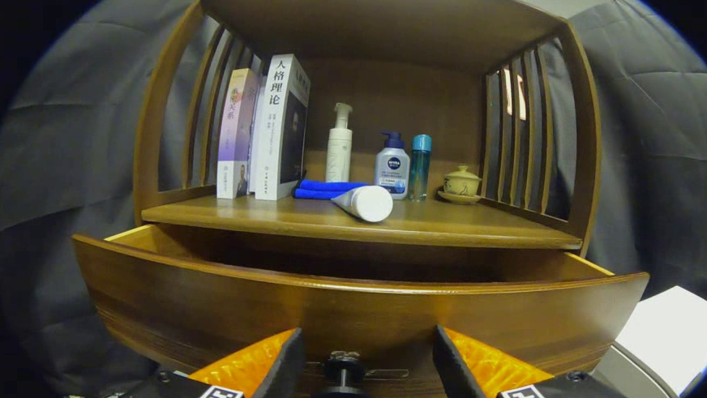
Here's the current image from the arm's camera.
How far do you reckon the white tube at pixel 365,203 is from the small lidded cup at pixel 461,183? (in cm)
29.2
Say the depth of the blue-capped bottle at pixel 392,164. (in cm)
46.3
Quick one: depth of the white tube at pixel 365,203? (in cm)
25.1
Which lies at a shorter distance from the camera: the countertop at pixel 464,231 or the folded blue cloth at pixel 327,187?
countertop
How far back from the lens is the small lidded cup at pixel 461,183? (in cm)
46.9
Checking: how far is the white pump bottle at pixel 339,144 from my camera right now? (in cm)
47.5
